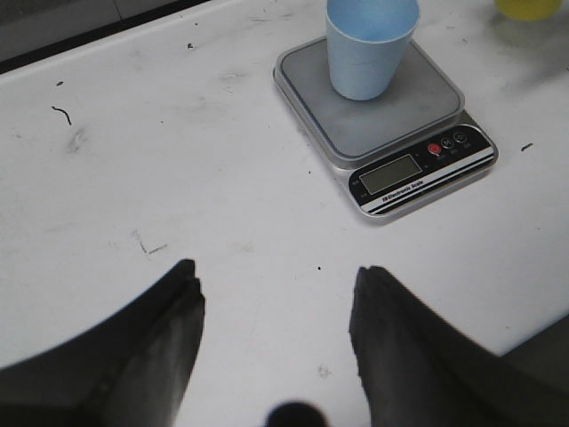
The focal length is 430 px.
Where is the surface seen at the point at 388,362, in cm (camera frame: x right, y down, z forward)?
(2.2, 3.7, 9.5)

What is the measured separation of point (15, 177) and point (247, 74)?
25.4cm

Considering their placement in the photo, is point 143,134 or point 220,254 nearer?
point 220,254

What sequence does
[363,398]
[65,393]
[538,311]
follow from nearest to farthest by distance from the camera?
1. [65,393]
2. [363,398]
3. [538,311]

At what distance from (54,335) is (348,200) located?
271 millimetres

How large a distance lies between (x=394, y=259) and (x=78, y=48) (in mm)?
420

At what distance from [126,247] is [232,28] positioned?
0.285 metres

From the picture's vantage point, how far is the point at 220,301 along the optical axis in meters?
0.364

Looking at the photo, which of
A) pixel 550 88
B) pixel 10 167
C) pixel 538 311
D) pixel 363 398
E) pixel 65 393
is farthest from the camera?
pixel 550 88

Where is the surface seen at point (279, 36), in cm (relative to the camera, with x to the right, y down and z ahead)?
(-0.7, -18.3, 50.9)

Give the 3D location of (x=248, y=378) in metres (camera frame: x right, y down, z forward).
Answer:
(-0.028, 0.141, 0.335)

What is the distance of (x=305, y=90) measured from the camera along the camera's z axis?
0.420m

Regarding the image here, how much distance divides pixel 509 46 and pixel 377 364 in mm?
496

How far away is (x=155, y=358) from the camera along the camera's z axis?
3.28 inches

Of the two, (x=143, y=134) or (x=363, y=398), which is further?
(x=143, y=134)

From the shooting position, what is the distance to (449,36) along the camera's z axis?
1.644 ft

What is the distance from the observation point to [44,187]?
419 millimetres

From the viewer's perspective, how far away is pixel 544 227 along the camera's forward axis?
0.389m

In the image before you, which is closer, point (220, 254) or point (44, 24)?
point (220, 254)

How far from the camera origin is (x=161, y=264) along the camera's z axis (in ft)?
1.247

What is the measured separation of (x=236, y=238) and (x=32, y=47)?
333 millimetres

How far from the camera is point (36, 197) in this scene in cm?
41.4

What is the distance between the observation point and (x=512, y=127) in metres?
0.440
